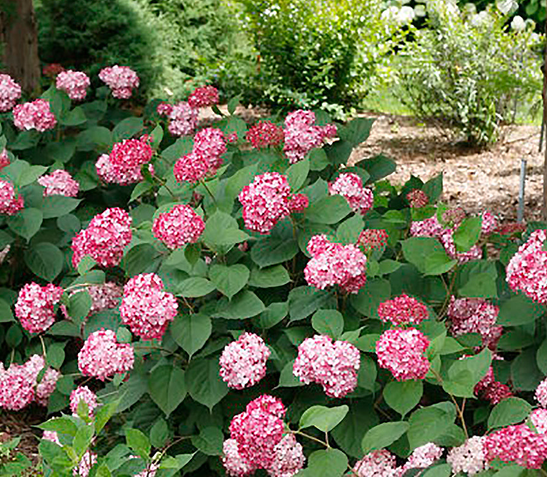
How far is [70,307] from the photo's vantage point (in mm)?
2609

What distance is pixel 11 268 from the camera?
3175 mm

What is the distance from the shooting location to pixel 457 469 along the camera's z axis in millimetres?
1801

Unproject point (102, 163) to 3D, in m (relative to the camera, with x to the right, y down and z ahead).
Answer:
(-0.61, -0.27, 3.40)

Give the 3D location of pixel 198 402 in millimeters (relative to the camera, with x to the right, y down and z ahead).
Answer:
(-189, 412, 2391)

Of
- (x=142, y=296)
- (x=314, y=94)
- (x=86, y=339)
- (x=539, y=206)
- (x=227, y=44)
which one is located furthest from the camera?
(x=227, y=44)

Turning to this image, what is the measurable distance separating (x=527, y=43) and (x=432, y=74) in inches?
31.2

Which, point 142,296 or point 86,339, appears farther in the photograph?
point 86,339

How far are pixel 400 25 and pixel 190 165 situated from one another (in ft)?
18.3

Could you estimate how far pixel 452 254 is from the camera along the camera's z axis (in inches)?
101

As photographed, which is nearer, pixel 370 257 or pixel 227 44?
pixel 370 257

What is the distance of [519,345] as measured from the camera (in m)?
2.36

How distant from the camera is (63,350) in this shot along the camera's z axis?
114 inches

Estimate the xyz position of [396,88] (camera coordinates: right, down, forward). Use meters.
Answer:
(1.06, -1.29, 8.16)

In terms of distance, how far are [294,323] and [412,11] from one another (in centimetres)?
628

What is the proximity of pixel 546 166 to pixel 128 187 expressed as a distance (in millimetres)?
1670

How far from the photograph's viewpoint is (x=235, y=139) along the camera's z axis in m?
3.30

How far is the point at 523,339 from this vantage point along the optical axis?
2.36m

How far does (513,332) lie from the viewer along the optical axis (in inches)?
93.6

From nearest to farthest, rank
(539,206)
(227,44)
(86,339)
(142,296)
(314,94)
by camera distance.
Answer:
1. (142,296)
2. (86,339)
3. (539,206)
4. (314,94)
5. (227,44)

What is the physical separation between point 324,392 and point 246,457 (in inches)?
14.6

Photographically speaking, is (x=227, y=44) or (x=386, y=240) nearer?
(x=386, y=240)

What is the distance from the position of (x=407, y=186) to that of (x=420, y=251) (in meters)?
0.75
